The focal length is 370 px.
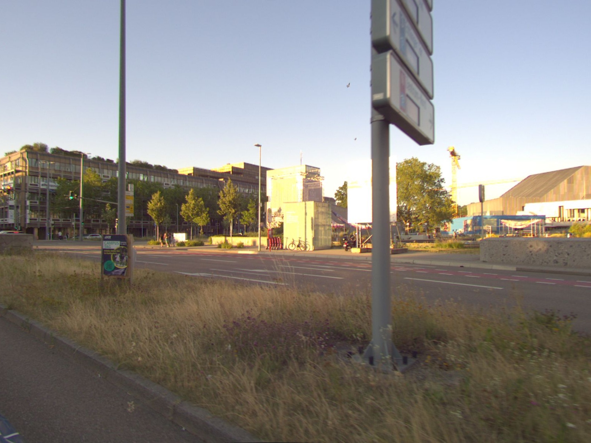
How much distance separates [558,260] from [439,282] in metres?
11.8

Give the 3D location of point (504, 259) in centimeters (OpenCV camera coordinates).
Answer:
(1140, 201, 2089)

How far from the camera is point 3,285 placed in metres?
8.29

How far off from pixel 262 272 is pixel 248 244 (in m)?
27.5

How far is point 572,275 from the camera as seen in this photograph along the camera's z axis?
619 inches

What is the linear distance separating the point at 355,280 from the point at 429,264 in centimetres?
1053

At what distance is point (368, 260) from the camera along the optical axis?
22.9 m

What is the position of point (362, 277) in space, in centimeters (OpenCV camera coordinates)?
(221, 182, 1243)

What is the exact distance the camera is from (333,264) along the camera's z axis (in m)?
19.6

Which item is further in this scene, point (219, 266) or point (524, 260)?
point (524, 260)

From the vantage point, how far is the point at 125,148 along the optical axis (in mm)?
7849

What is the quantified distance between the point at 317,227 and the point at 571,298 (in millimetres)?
23818

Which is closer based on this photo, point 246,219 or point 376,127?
point 376,127

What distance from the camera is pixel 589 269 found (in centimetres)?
1703

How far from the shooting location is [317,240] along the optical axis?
1265 inches

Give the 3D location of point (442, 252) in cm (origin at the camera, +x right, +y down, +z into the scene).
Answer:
(1142, 235, 2955)

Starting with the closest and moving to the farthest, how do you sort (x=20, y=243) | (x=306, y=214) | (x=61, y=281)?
(x=61, y=281) < (x=20, y=243) < (x=306, y=214)

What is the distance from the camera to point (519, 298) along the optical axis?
867 cm

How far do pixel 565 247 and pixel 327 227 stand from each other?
17977 mm

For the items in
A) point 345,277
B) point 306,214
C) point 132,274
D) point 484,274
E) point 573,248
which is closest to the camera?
point 132,274

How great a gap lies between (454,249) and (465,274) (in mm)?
18148

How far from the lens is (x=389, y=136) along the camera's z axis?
3835mm

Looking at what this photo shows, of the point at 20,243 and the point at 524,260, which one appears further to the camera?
the point at 524,260
